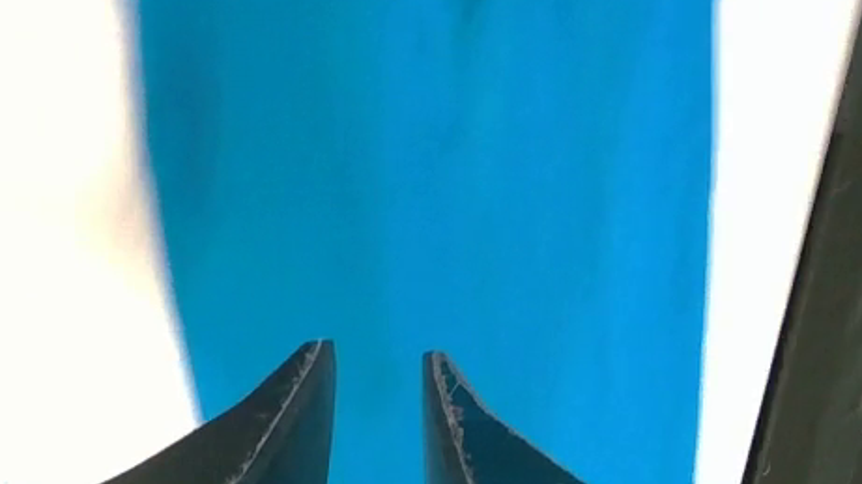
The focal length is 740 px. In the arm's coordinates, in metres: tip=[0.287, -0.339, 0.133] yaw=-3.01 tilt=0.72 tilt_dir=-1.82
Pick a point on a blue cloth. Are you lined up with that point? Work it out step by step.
Blue cloth: pixel (423, 51)
Going straight down, the gripper lands at: (286, 258)
Gap right in the picture ≈ 0.049 m
Gap up in the picture ≈ 0.070 m
Picture right, in the arm's axes = (cos(yaw), sin(yaw)) = (cos(-3.01), sin(-3.01)) = (-0.991, -0.131)
Picture up, in the arm's axes = (-sin(yaw), cos(yaw)) = (0.131, -0.991)
Move = gap right × picture right + gap up × picture up = 0.049 × (-0.991, -0.131) + 0.070 × (0.131, -0.991) = (-0.039, -0.076) m
New position = tip + move = (0.287, -0.339) + (-0.039, -0.076) = (0.248, -0.415) m
Distance to move = √((-0.039)² + (-0.076)²) = 0.085 m
Lined up (within 0.02 m)? 0.085 ≥ 0.02, so no
